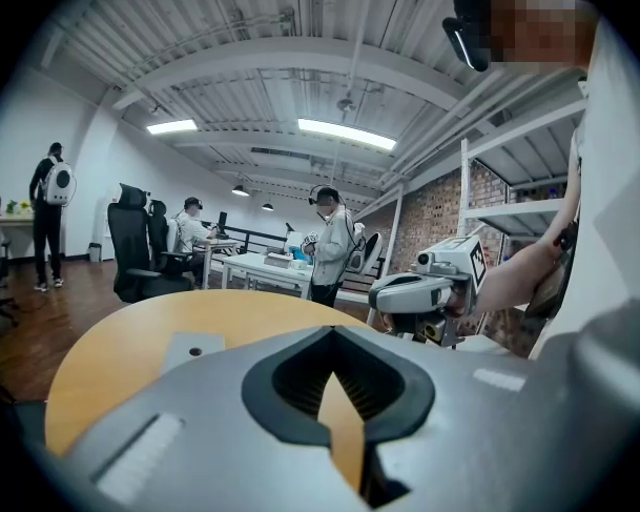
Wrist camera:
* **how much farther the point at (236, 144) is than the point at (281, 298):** 2.00 meters
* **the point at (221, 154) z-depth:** 3.77 meters
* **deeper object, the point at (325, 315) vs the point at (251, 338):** the point at (325, 315)
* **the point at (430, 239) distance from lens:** 2.08 meters
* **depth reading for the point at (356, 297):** 3.19 meters
